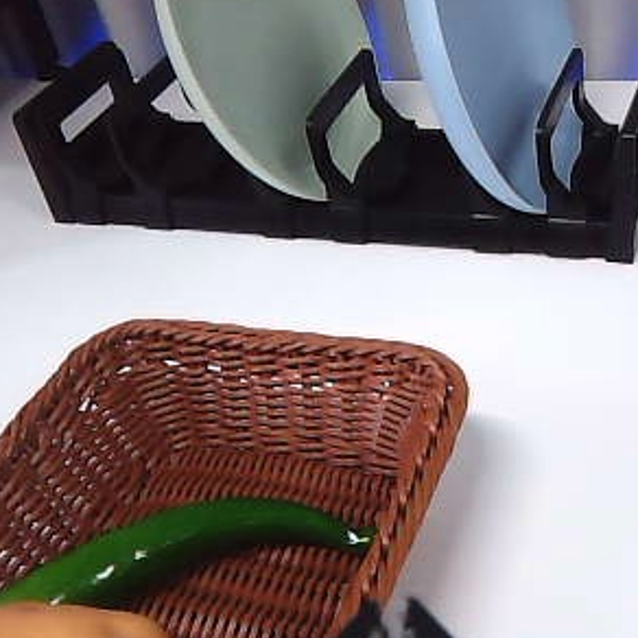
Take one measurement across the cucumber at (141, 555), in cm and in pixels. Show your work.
Physical size ≈ 13.0 cm
Endpoints: (11, 583), (334, 516)
Apparent size = √((334 - 11)² + (583 - 516)²) = 330 px
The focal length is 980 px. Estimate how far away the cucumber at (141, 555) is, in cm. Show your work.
Depth = focal length · physical size / apparent size = 980 · 13.0 / 330 = 38.6 cm
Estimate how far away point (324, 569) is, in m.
0.416
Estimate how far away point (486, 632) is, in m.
0.402
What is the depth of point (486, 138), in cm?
54.8
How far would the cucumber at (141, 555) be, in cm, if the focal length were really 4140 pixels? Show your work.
Depth = focal length · physical size / apparent size = 4140 · 13.0 / 330 = 163.1 cm
